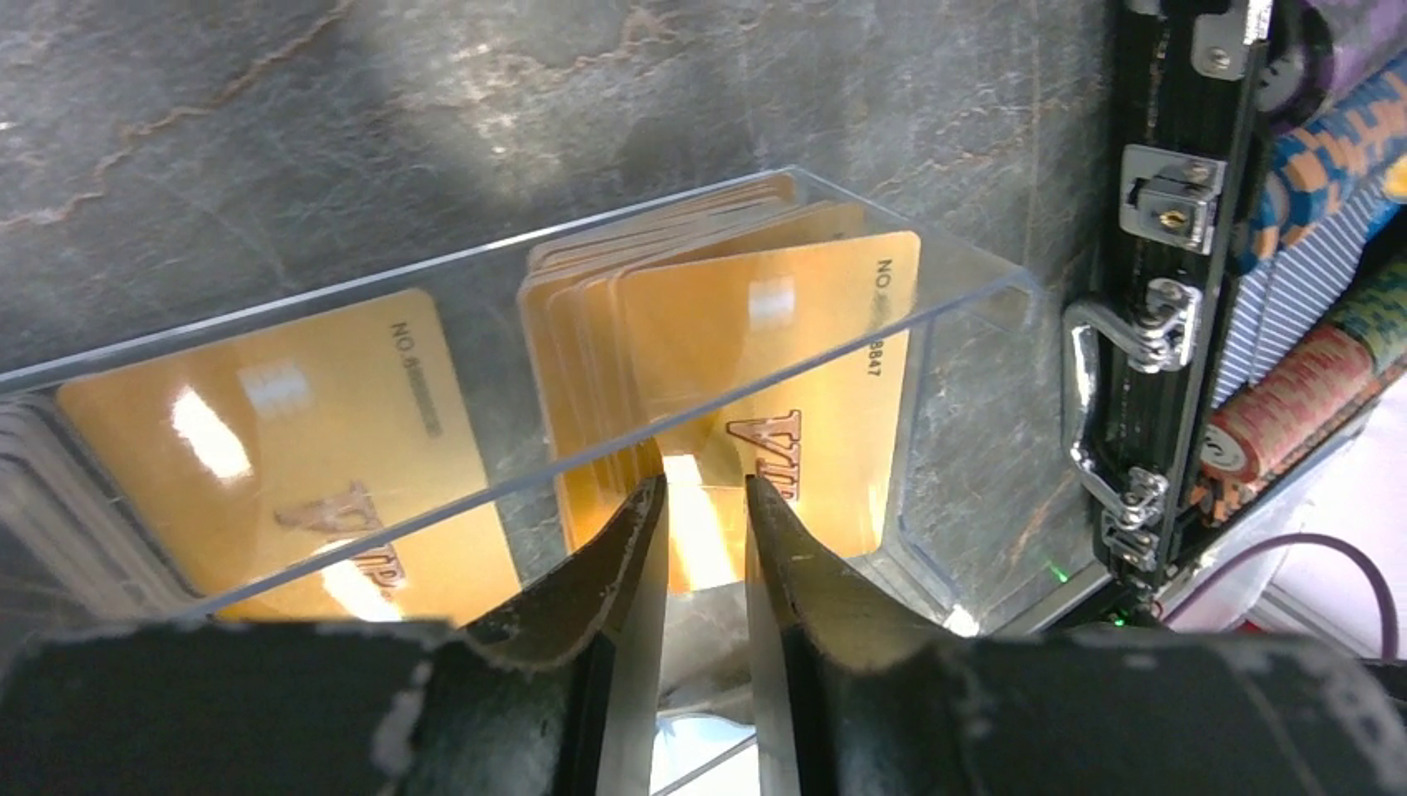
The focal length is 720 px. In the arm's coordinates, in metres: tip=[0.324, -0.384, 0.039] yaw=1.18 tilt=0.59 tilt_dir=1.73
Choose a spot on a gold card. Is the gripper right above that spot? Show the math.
Gold card: pixel (281, 438)
Where the gripper would land: (703, 487)
Gap right in the picture ≈ -0.070 m
Gap up in the picture ≈ 0.024 m
Picture right, in the arm's axes = (cos(yaw), sin(yaw)) = (cos(1.18), sin(1.18)) = (0.381, 0.925)
Picture up, in the arm's axes = (-sin(yaw), cos(yaw)) = (-0.925, 0.381)
Move = gap right × picture right + gap up × picture up = -0.070 × (0.381, 0.925) + 0.024 × (-0.925, 0.381) = (-0.049, -0.056) m
Goal = tip + move = (0.324, -0.384) + (-0.049, -0.056) = (0.275, -0.440) m
Length of the move = √((-0.049)² + (-0.056)²) = 0.074 m
Lined up (within 0.02 m)? 0.074 ≥ 0.02, so no
